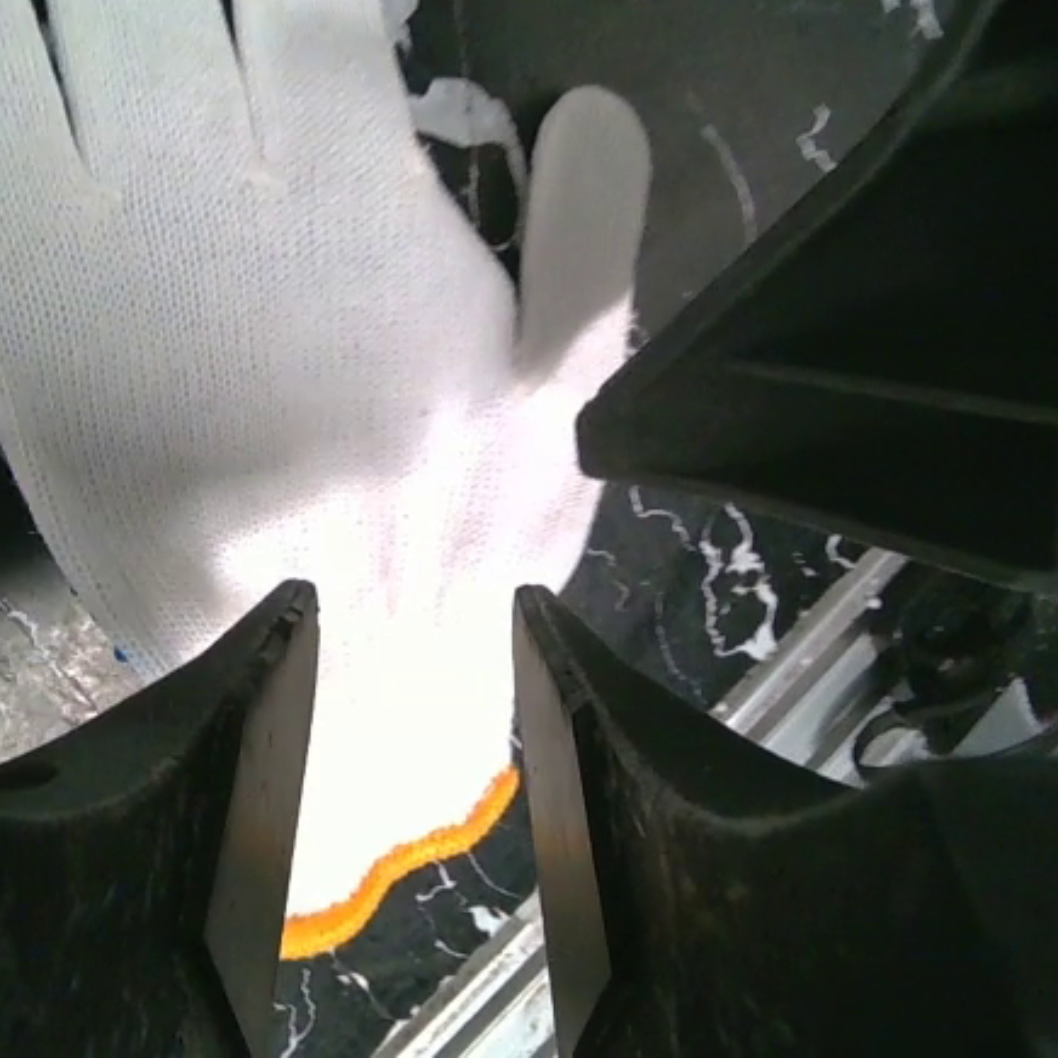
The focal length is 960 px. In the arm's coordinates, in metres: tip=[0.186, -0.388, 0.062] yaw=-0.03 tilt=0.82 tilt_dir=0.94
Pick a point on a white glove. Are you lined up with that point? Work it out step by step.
White glove: pixel (260, 367)
Where the gripper would land if lowered straight down: (319, 549)
Offset right in the picture ≈ -0.012 m
Offset up in the picture ≈ 0.035 m
Picture right, in the arm's axes = (cos(yaw), sin(yaw)) = (cos(-0.03), sin(-0.03)) = (1.000, -0.030)
Picture up, in the arm's axes = (-sin(yaw), cos(yaw)) = (0.030, 1.000)
Move = offset right × picture right + offset up × picture up = -0.012 × (1.000, -0.030) + 0.035 × (0.030, 1.000) = (-0.011, 0.035) m
New position = tip + move = (0.186, -0.388) + (-0.011, 0.035) = (0.175, -0.353) m
Distance to move = √((-0.011)² + 0.035²) = 0.037 m
Lined up (within 0.02 m)? 0.037 ≥ 0.02, so no
